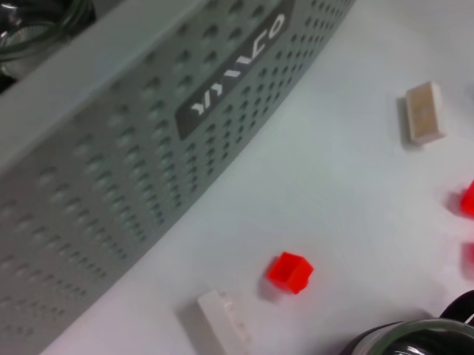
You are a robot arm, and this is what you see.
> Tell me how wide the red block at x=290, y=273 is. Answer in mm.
18 mm
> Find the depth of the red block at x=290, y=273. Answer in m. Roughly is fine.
0.21 m
